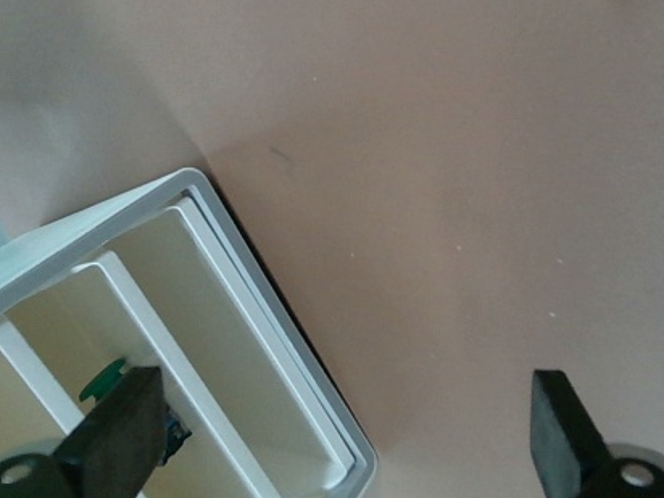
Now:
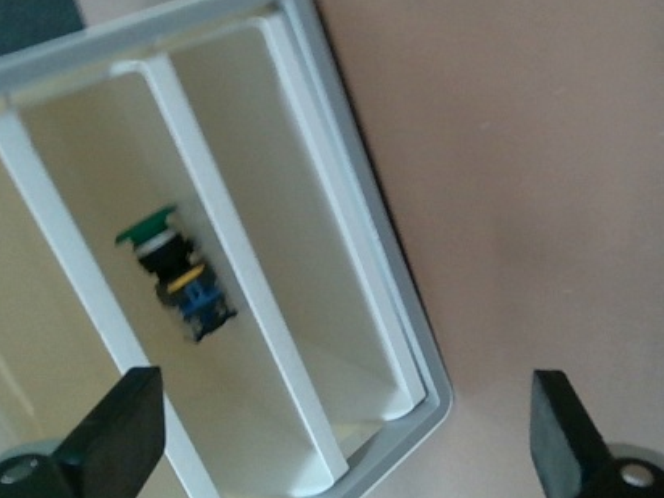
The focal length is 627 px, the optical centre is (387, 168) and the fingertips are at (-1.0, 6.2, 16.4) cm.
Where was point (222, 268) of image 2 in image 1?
[174, 397]
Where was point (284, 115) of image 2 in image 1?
[204, 269]
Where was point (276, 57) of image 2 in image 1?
[191, 229]
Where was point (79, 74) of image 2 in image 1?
[49, 280]
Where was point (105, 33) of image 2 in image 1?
[64, 246]
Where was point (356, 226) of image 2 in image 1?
[276, 343]
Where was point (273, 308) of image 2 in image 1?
[223, 419]
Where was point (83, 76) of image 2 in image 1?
[52, 280]
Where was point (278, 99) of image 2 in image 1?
[198, 258]
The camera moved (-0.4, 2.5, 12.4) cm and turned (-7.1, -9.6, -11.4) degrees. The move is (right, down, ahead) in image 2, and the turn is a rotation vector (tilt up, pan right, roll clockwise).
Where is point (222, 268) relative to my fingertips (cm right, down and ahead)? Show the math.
In image 1: (174, 397)
Lens distortion: small
Without the rotation = (174, 397) rotated by (7.1, 9.6, 11.4) degrees = (260, 272)
Parallax in x = 260 − 222 = 38 px
Pixels from centre = 260 − 387 = -127 px
Depth = (focal length × move right − pixels from centre × move ahead) / parallax = (627 × (-0.4) − (-127) × 12.4) / 38 = (-250.8 − (-1574.8)) / 38 = 1324 / 38 = 34.8 cm
Right of the camera = (x − centre x) × depth / focal length = (222 − 387) × 34.8 / 627 = -9.2 cm
Down from the camera = (y − centre y) × depth / focal length = (268 − 168) × 34.8 / 627 = 5.6 cm
Offset = (right, down, depth) − fingertips = (-9.2, 5.6, 34.8) − (-1.0, 6.2, 16.4) = (-8.2, -0.6, 18.4) cm
Between the fingers? no
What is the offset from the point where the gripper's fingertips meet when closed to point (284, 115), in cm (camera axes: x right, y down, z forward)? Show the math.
In image 1: (204, 269)
Lens distortion: small
Without the rotation = (204, 269) rotated by (7.1, 9.6, 11.4) degrees = (306, 162)
Parallax in y = 162 − 115 = 47 px
Pixels from centre = 162 − 168 = -6 px
Depth = (focal length × move down − pixels from centre × move ahead) / parallax = (627 × 2.5 − (-6) × 12.4) / 47 = (1567.5 − (-74.4)) / 47 = 1641.9 / 47 = 34.9 cm
Right of the camera = (x − centre x) × depth / focal length = (284 − 387) × 34.9 / 627 = -5.7 cm
Down from the camera = (y − centre y) × depth / focal length = (115 − 168) × 34.9 / 627 = -3.0 cm
Offset = (right, down, depth) − fingertips = (-5.7, -3.0, 34.9) − (-1.0, 6.2, 16.4) = (-4.7, -9.2, 18.5) cm
Between the fingers? no
